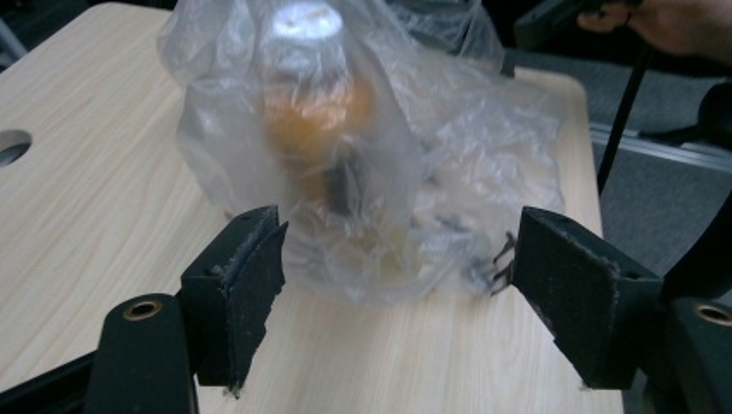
### I wonder if the point at column 335, row 80 is further away from the camera than the point at column 475, row 156.
[A] No
[B] Yes
A

### Report the depth value at the point at column 482, row 359.
[A] 124.7 cm
[B] 41.3 cm
[C] 71.8 cm
[D] 23.8 cm
D

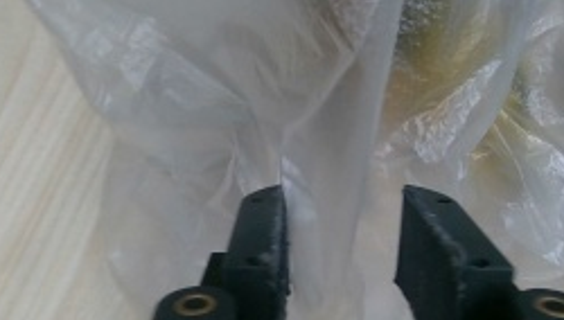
### Report the depth value at the point at column 64, row 134.
[A] 34.9 cm
[B] 55.9 cm
[C] 21.8 cm
C

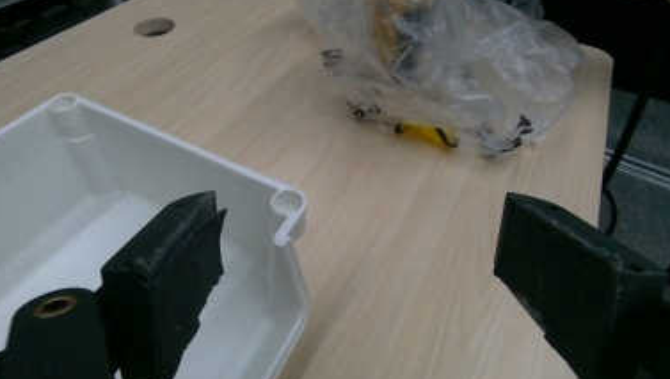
### Report the depth value at the point at column 185, row 223.
[A] 16.9 cm
[B] 8.0 cm
[C] 3.8 cm
B

